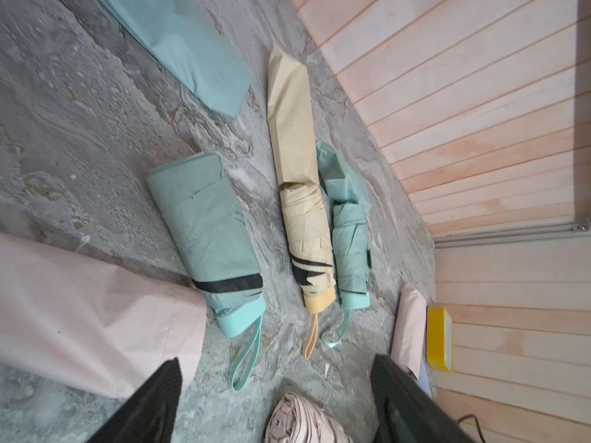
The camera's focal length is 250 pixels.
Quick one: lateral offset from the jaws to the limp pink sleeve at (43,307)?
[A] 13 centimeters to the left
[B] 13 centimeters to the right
[A]

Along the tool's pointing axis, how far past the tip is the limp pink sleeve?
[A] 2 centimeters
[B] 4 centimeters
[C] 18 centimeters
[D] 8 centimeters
[B]

